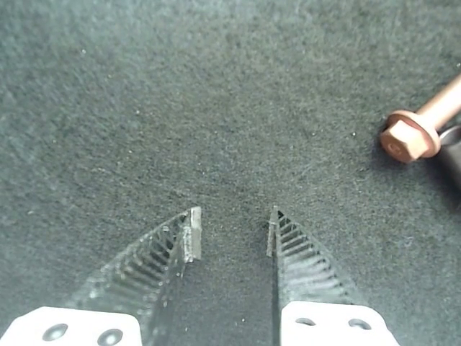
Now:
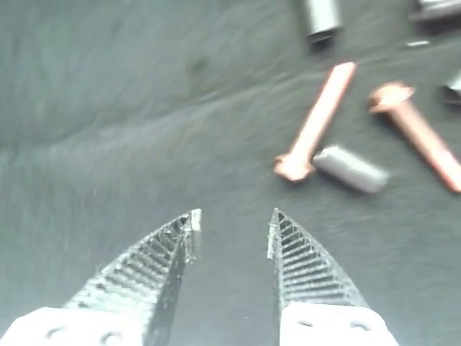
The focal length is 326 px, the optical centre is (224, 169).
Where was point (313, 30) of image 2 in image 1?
out of view
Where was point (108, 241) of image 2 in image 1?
[100, 122]
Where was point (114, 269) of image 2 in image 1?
on the gripper
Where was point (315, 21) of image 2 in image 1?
out of view
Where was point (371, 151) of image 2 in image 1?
out of view
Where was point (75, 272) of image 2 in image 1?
[25, 150]
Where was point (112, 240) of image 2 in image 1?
[107, 122]
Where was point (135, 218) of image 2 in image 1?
[159, 102]
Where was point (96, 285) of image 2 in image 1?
on the gripper
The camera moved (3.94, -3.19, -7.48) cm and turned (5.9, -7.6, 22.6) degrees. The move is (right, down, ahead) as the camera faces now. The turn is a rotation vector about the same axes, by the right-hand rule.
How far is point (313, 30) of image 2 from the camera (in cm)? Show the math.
In image 1: out of view, so can't triangulate
Depth by eye ≈ 17.9 cm
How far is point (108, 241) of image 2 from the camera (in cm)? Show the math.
In image 1: (100, 122)
Lens distortion: small
Corrected for the turn = (100, 122) rotated by (-5.9, 7.6, -22.6) degrees = (145, 197)
Disparity in y = 197 − 241 = -44 px
Pixels from centre = 197 − 169 = 28 px
Depth = (focal length × move down − pixels from centre × move ahead) / disparity = (326 × (-3.19) − 28 × (-7.48)) / (-44) = (-1039.94 − (-209.44)) / (-44) = -830.5 / (-44) = 18.9 cm
